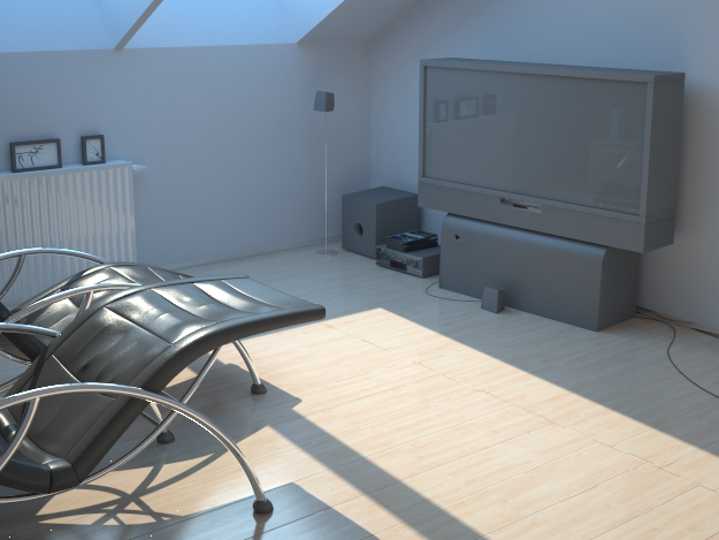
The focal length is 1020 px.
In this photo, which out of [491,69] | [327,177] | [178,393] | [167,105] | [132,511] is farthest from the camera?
[327,177]

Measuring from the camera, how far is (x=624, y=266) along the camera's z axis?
580 cm

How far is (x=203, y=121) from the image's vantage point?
6.90 m

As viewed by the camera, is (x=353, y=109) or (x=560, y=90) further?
(x=353, y=109)

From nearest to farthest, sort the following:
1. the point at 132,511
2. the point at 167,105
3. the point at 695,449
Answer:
the point at 132,511, the point at 695,449, the point at 167,105

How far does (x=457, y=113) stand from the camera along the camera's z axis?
20.6 ft

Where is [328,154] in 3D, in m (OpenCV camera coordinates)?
(-0.23, -0.86, 7.60)

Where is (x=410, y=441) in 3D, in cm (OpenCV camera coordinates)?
(22, 73, 436)

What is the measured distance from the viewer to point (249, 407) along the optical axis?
186 inches

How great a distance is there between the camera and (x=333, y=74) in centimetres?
747

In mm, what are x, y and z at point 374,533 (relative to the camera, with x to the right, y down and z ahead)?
(53, 924, 3638)

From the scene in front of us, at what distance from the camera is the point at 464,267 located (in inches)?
252

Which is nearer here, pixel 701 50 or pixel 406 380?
pixel 406 380

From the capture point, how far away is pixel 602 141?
218 inches

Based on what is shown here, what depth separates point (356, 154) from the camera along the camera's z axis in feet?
25.5

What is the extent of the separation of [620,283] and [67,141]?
3.46 metres

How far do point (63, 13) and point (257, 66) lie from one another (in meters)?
1.37

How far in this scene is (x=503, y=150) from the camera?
6061mm

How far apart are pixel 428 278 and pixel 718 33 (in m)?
2.45

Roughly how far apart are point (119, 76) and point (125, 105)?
188 millimetres

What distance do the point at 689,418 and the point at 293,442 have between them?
1.77 m

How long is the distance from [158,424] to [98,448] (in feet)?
0.78

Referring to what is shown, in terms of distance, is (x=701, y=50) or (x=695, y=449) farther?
(x=701, y=50)
